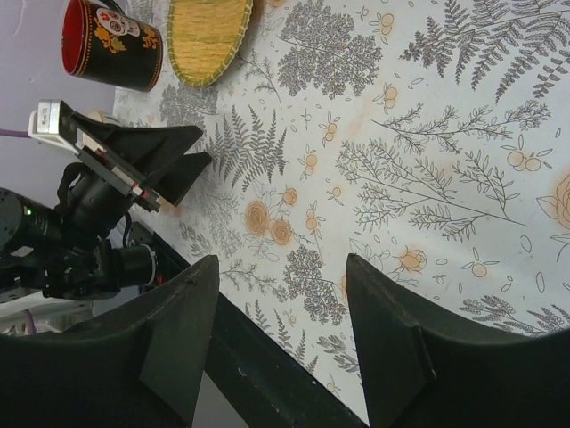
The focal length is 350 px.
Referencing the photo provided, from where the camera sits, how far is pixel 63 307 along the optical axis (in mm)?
720

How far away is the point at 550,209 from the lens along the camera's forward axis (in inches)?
8.29

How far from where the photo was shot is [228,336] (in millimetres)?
438

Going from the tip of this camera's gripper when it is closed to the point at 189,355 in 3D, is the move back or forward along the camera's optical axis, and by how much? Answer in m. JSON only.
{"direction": "back", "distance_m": 0.045}

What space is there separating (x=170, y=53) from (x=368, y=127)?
0.325m

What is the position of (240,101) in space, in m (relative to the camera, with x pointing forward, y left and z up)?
(0.411, 0.053, 0.137)

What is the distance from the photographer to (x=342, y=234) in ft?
1.036

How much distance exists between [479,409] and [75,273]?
0.486 metres

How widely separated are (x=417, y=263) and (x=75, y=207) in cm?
32.7

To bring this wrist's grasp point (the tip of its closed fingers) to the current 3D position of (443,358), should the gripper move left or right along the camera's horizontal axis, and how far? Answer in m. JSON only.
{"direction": "right", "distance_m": 0.028}

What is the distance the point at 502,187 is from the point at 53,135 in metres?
0.405

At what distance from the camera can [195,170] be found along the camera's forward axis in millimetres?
443

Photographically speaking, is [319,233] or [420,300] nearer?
[420,300]

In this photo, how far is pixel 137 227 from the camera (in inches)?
23.69

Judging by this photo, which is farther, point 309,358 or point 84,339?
point 309,358

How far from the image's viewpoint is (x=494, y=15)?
22.8cm

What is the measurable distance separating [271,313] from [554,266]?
259 millimetres

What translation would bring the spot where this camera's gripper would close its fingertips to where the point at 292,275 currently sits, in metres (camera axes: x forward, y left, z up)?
(0.210, -0.009, -0.040)

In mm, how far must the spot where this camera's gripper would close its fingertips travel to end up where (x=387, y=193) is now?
164

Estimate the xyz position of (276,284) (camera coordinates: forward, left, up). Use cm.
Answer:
(37.6, 0.9, -7.2)

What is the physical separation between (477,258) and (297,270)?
0.550 feet

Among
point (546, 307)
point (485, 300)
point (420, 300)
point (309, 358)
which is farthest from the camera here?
point (309, 358)

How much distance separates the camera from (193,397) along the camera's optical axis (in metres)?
0.110

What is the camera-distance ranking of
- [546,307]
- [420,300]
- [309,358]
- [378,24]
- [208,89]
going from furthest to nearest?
[208,89], [309,358], [378,24], [546,307], [420,300]

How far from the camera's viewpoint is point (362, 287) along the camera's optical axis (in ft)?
0.380

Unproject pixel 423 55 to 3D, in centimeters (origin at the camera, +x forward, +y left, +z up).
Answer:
(26.1, -10.4, 12.2)

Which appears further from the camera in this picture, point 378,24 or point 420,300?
point 378,24
